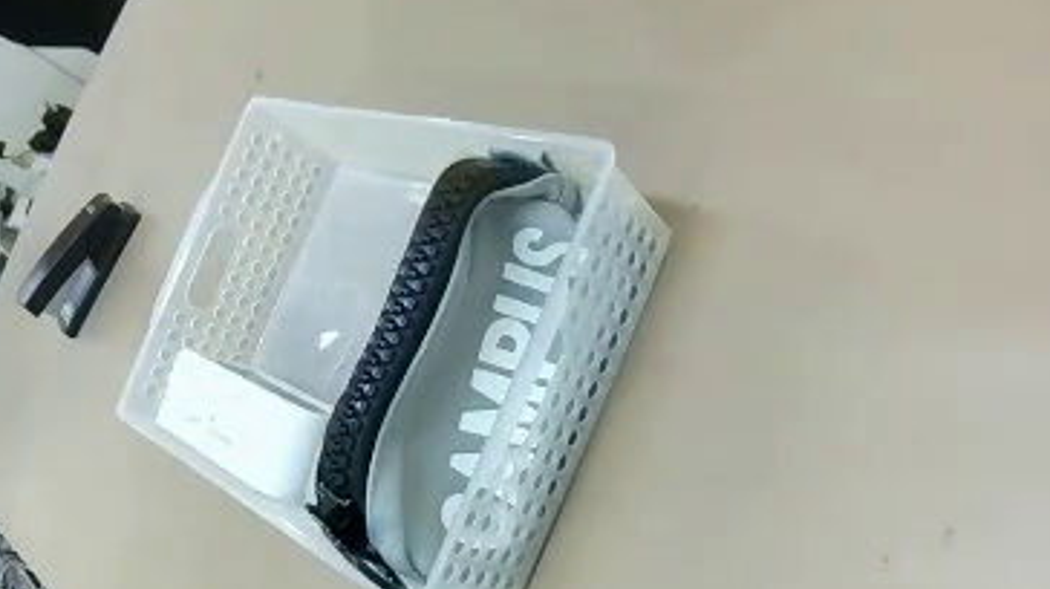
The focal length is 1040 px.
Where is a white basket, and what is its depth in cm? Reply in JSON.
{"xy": [304, 220], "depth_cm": 65.4}
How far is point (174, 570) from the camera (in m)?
0.662
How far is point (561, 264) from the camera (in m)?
0.421
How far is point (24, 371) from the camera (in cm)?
89.2
